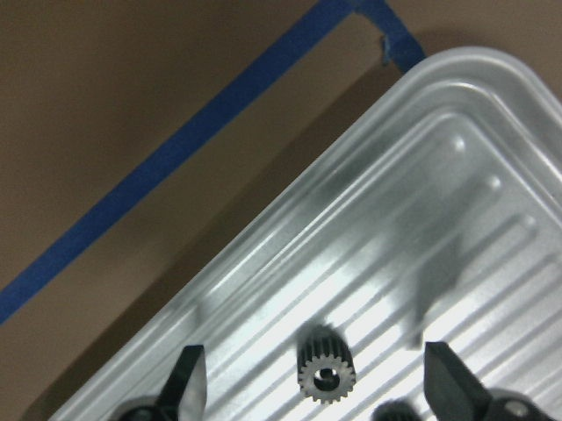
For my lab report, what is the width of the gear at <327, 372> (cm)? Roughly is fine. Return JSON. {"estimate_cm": 2}
